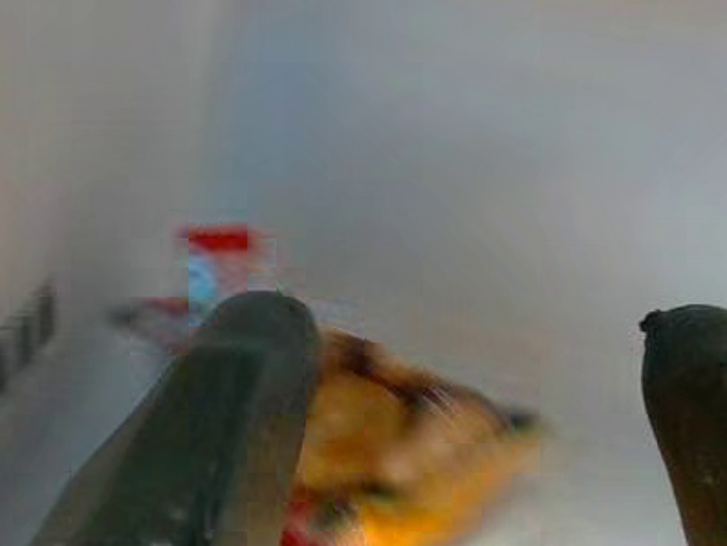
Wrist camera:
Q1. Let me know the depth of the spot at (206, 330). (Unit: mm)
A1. 81 millimetres

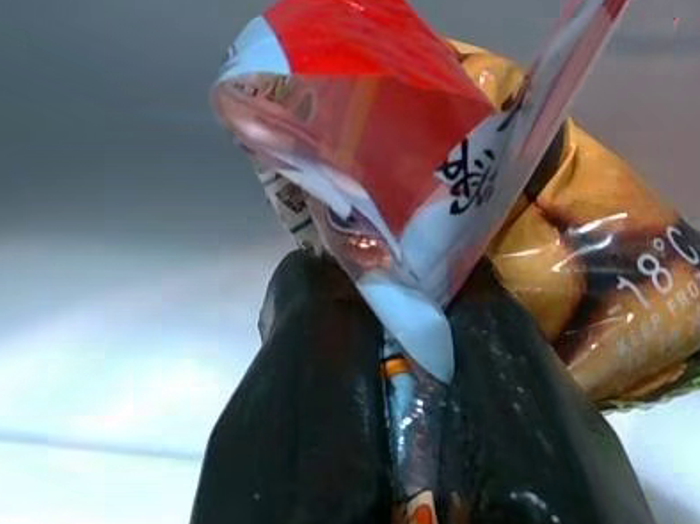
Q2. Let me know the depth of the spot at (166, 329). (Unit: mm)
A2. 251 millimetres

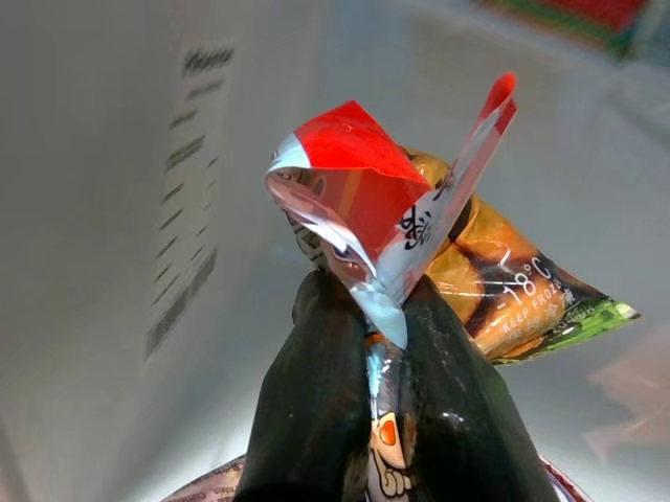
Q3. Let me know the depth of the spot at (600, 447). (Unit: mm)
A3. 255 millimetres

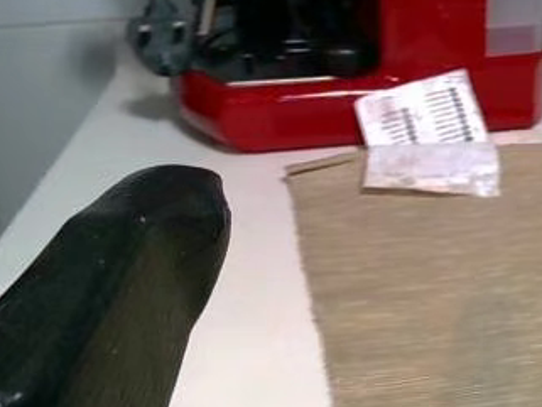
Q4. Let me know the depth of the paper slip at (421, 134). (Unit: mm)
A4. 407 millimetres

